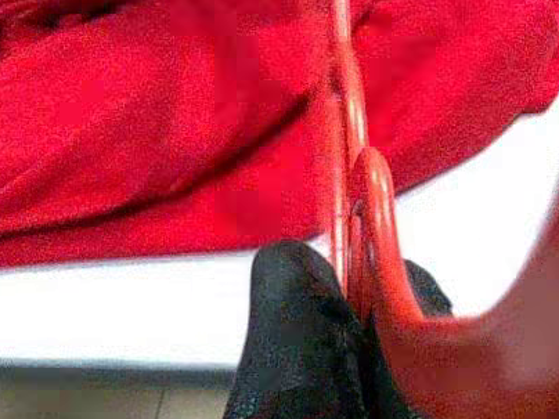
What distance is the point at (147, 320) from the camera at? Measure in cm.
Approximately 16.4 cm.

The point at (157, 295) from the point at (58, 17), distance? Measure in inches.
That's roughly 5.0 in.

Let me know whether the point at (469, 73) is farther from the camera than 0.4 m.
no

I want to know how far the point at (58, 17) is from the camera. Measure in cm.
22.7 cm or so.

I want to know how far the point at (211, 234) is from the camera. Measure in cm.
Looks like 17.6 cm.

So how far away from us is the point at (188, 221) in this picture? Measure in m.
Around 0.179 m.

